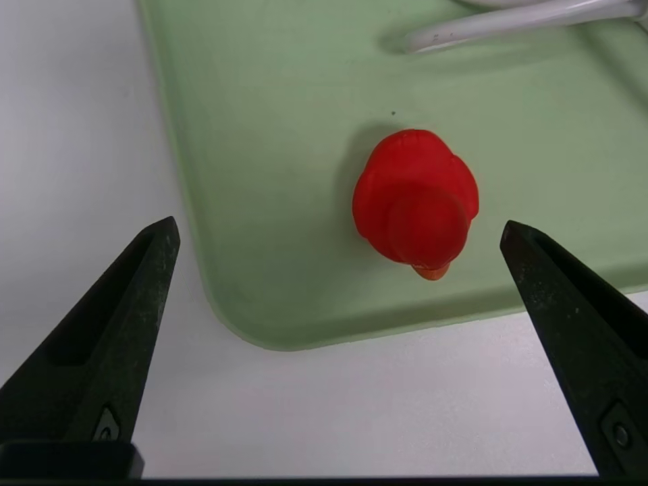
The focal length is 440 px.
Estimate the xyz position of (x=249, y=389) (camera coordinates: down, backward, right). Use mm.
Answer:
(66, -193, -33)

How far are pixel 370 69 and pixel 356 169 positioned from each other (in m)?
0.040

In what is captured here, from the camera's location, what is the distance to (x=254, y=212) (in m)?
0.181

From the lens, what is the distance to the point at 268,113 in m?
0.177

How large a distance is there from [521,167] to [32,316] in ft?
0.727

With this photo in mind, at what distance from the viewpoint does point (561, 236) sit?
0.180m

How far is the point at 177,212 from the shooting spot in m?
0.185

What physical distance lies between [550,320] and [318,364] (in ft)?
0.364

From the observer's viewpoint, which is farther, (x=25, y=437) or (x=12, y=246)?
(x=12, y=246)

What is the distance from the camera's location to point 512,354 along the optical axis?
0.189 m

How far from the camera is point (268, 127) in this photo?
0.177 metres

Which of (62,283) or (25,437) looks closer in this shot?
(25,437)

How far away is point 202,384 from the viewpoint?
19.3 centimetres

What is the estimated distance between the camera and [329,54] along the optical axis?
0.174m

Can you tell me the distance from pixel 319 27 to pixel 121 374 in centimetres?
14.8

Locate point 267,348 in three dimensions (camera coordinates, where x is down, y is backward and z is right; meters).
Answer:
(0.045, -0.184, -0.024)

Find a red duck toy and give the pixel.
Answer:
(414, 202)

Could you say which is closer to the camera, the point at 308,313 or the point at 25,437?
the point at 25,437
